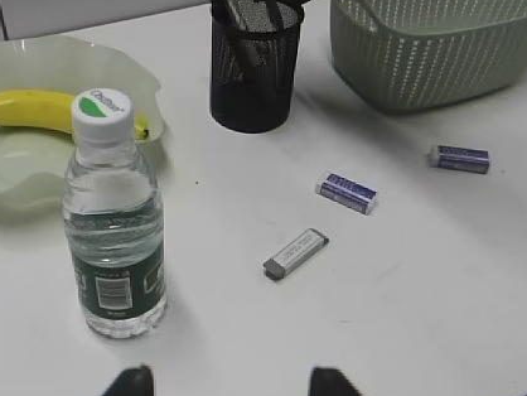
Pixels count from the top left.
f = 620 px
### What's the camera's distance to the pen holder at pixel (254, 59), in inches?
20.7 inches.

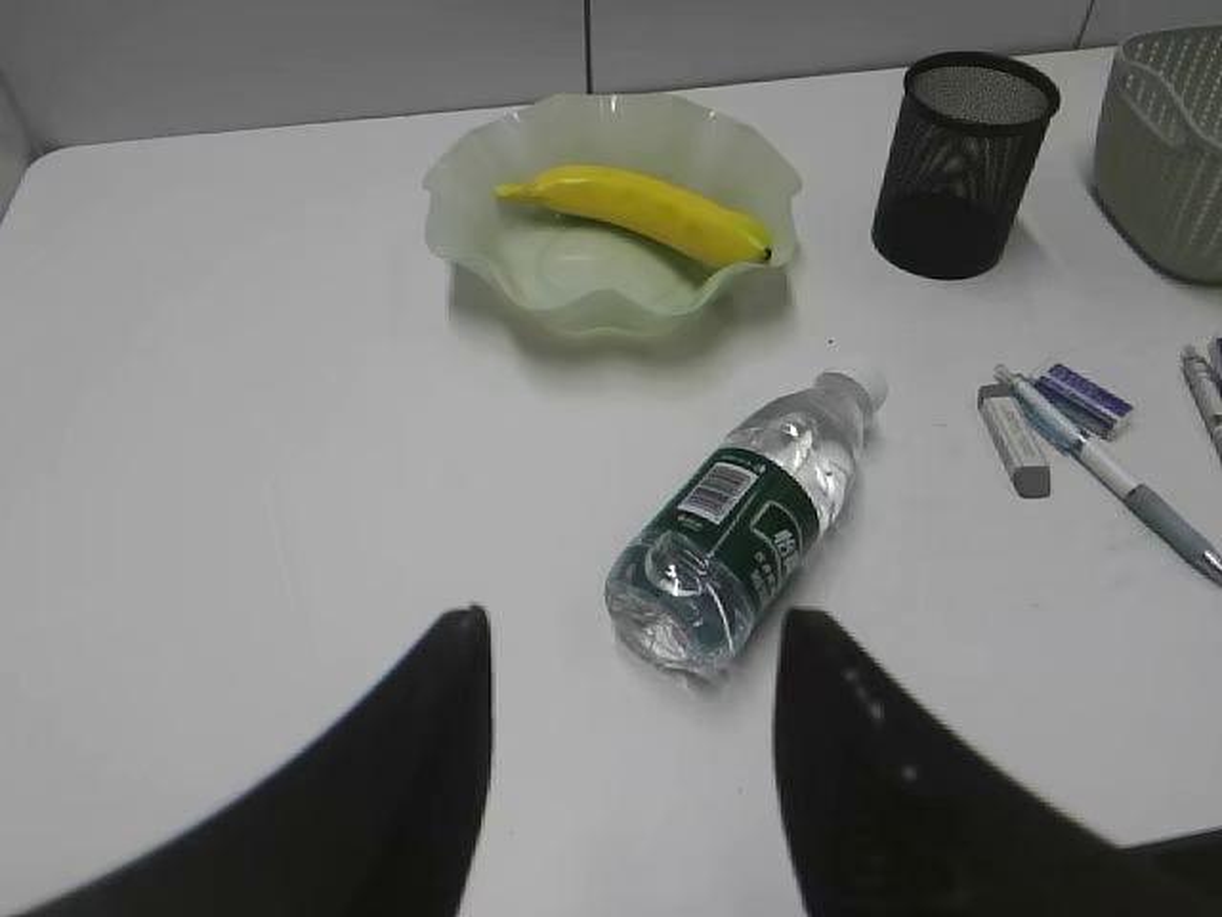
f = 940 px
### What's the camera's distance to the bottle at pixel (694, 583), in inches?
13.8 inches.

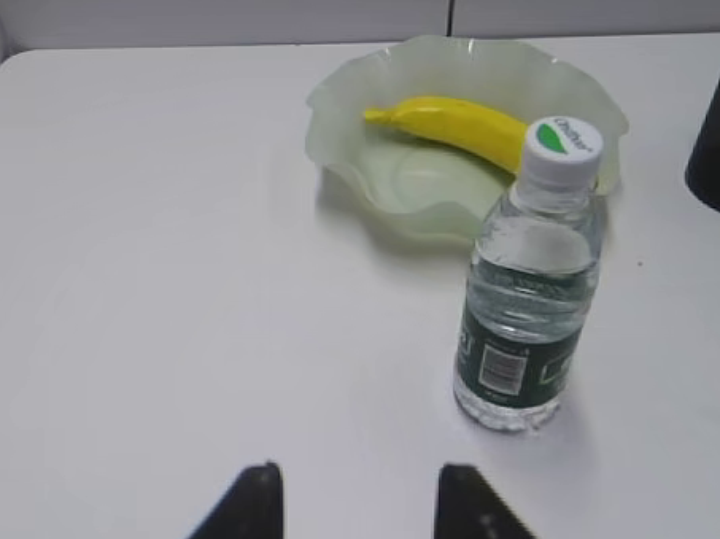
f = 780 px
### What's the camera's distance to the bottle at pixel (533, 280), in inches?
13.1 inches.

